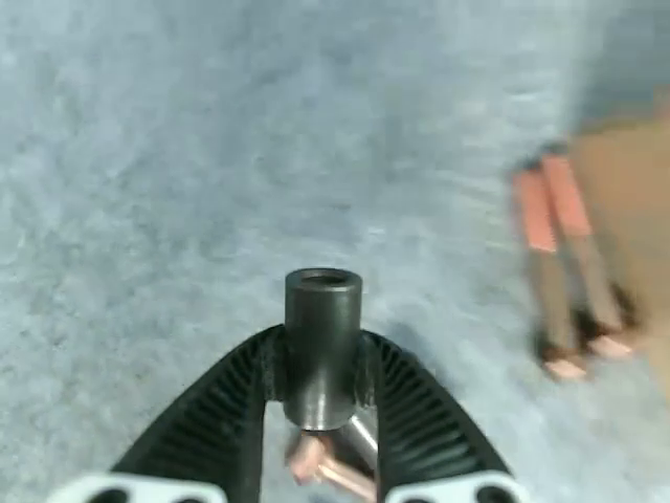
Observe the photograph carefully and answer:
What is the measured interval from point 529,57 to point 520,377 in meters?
0.113

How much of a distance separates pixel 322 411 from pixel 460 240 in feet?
0.265

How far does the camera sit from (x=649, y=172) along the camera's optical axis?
0.129 metres

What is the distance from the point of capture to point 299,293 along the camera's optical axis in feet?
0.370

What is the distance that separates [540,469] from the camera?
0.180 m

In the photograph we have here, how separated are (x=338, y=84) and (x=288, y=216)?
0.047 meters

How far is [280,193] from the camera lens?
160 mm

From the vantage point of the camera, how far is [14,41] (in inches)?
5.77

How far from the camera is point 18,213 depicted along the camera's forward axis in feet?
0.507

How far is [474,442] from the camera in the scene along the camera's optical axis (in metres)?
0.086

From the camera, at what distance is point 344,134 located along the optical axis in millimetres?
158

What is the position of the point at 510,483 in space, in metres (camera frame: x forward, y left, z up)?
(0.076, -0.026, -0.037)

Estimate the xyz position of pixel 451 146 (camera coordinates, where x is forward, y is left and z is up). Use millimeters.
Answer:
(162, -36, 36)

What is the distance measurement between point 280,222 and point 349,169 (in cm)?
3.0

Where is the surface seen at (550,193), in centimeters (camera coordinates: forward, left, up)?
(16.0, -6.8, 2.0)

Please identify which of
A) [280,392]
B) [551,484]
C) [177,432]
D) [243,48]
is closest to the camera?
[177,432]

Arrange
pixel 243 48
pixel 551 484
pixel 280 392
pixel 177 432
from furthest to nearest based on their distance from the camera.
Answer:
pixel 551 484 → pixel 243 48 → pixel 280 392 → pixel 177 432

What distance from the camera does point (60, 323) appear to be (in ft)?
0.525

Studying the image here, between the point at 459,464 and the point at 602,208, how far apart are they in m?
0.113

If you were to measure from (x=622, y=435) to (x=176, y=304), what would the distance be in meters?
0.173

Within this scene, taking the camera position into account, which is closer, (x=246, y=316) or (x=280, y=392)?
(x=280, y=392)

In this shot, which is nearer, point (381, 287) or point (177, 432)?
point (177, 432)
